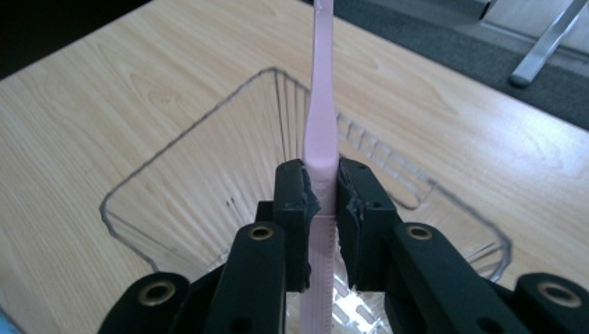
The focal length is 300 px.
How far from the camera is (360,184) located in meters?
0.09

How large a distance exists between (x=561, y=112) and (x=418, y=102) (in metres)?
1.09

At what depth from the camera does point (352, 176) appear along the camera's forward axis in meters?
0.09

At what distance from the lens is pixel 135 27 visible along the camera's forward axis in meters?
0.35

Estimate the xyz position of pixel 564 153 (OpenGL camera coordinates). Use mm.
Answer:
(208, 10, -231)

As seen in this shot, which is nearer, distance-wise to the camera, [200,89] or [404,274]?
[404,274]

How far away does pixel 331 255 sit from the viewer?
0.10m

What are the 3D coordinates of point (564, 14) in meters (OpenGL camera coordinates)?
(1.020, 0.572, -1.135)

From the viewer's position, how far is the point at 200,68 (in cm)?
30.7

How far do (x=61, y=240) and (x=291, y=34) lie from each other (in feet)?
0.92

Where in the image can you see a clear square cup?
(202, 173)

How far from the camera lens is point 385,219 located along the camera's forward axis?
0.07 metres

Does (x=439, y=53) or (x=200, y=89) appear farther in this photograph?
(x=439, y=53)

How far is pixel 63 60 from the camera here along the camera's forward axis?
32.9 cm

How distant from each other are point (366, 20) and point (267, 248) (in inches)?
57.58

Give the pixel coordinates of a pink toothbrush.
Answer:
[320, 117]

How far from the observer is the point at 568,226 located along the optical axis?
20.1 cm

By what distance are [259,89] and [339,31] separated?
0.12 m

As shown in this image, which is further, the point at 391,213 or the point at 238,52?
the point at 238,52
